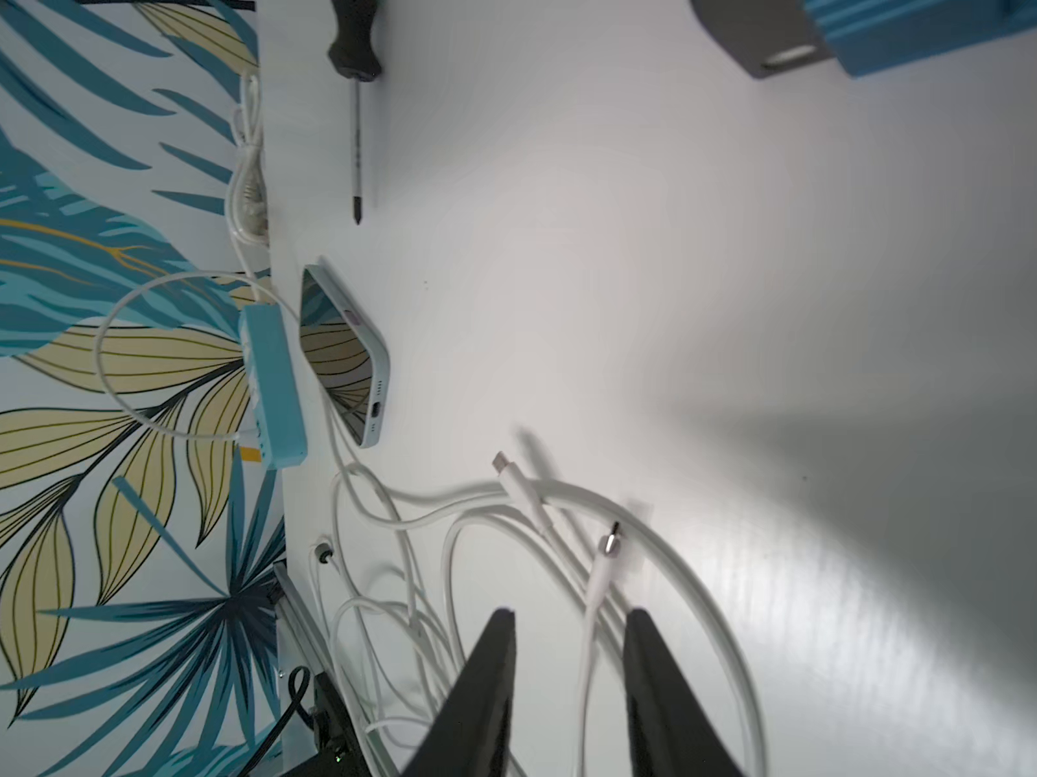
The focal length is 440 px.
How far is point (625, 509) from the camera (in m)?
0.152
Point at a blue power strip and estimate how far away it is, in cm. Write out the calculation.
Pixel: (268, 365)
Edges: (256, 304), (287, 466)
Size in the image = sqrt((287 - 256)^2 + (466 - 304)^2) = 165 px
Actual size ≈ 16.2 cm
Depth = focal length * actual size / size in the image = 440 * 16.2 / 165 = 43.2 cm
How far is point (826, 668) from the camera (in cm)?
11.0
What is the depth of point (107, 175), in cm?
43.8
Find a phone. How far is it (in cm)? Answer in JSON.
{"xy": [346, 351], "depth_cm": 30.2}
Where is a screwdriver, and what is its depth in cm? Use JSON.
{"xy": [350, 52], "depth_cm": 24.1}
